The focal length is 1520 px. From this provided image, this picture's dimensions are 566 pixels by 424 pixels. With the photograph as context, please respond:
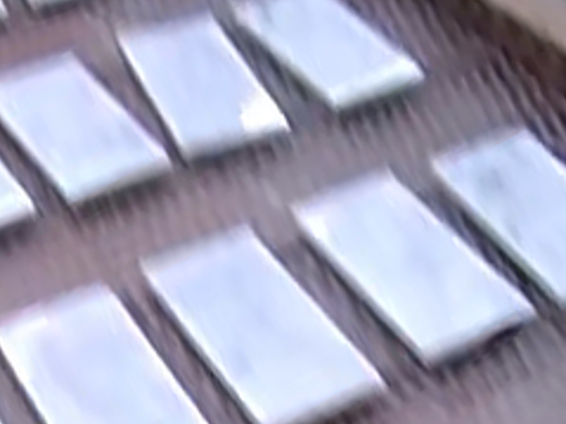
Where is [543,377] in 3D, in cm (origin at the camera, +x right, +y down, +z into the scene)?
(15.5, 9.9, 92.4)

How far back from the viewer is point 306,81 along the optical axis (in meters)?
1.176

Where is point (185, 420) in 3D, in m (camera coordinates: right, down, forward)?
(-0.056, 0.118, 0.870)

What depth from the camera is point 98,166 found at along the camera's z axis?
107.0cm

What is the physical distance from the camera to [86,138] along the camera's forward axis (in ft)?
3.586

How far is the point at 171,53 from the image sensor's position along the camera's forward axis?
1.190 m

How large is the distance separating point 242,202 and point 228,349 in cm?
18.0

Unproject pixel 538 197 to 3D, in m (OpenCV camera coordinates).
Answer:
(0.174, -0.010, 1.050)

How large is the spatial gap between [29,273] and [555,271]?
1.110ft

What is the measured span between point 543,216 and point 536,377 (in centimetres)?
14.5

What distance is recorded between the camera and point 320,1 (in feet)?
4.152

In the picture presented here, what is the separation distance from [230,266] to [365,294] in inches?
3.45

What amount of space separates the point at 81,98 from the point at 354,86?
0.212 m

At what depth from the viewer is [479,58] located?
1225 mm

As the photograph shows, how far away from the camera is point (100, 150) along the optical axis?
1.082m

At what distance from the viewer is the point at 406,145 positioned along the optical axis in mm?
1121

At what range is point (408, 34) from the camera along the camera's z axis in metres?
1.259

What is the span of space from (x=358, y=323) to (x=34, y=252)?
22.4 cm
